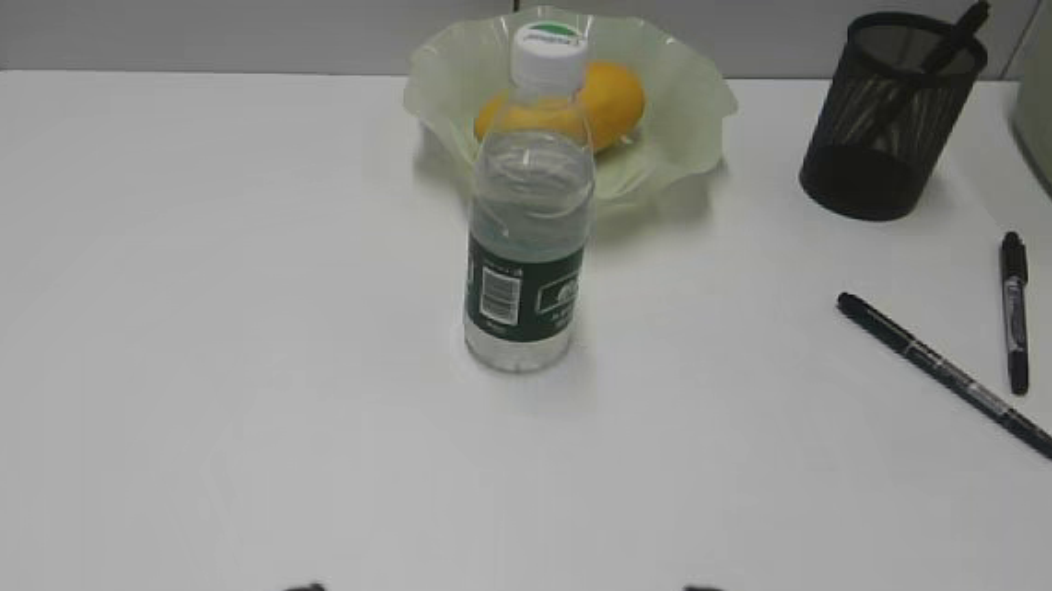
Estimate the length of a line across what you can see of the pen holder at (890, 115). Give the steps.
Physical size: about 7.5 cm
Edges: (831, 88), (943, 144)
Size in pixels = sqrt((943 - 831)^2 + (144 - 88)^2) = 125 px
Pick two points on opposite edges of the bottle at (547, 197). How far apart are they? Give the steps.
Physical size: about 5.4 cm
Edges: (473, 192), (591, 201)
Size in pixels = sqrt((591 - 473)^2 + (201 - 192)^2) = 118 px
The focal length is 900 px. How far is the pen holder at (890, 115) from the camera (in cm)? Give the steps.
Distance = focal length * physical size / size in pixels = 900 * 7.5 / 125 = 54.0 cm
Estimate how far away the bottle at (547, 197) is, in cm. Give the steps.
Distance = focal length * physical size / size in pixels = 900 * 5.4 / 118 = 41.2 cm
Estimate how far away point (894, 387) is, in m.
0.490
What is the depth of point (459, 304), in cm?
51.8
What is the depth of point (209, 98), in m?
0.651
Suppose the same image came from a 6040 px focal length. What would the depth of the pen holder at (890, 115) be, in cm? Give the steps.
Distance = focal length * physical size / size in pixels = 6040 * 7.5 / 125 = 362.4 cm
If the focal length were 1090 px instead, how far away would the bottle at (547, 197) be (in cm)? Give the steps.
Distance = focal length * physical size / size in pixels = 1090 * 5.4 / 118 = 49.9 cm
